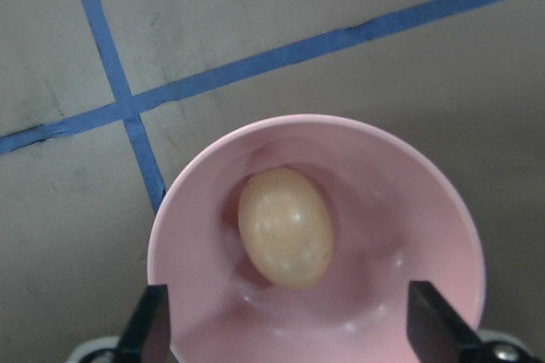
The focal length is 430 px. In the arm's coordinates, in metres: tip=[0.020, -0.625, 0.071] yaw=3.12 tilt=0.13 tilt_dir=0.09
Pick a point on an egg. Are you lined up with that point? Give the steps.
Egg: pixel (283, 217)
Spot straight below the gripper: (289, 262)
Offset right in the image ≈ -0.002 m
Offset up in the image ≈ 0.019 m
Image right, in the arm's axes = (cos(yaw), sin(yaw)) = (cos(3.12), sin(3.12)) = (-1.000, 0.022)
Image up, in the arm's axes = (-sin(yaw), cos(yaw)) = (-0.022, -1.000)
Move = offset right × image right + offset up × image up = -0.002 × (-1.000, 0.022) + 0.019 × (-0.022, -1.000) = (0.002, -0.019) m
Target = tip + move = (0.020, -0.625) + (0.002, -0.019) = (0.022, -0.644) m
Distance to move = √(0.002² + (-0.019)²) = 0.019 m
Lined up (within 0.02 m)? 0.019 < 0.02, so yes
